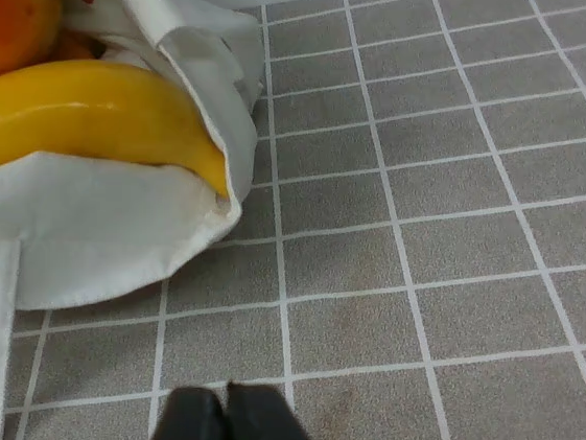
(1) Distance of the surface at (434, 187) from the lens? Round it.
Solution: 16 inches
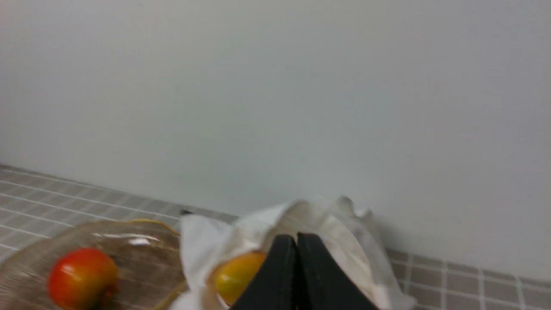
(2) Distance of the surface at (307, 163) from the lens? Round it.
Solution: 23 inches
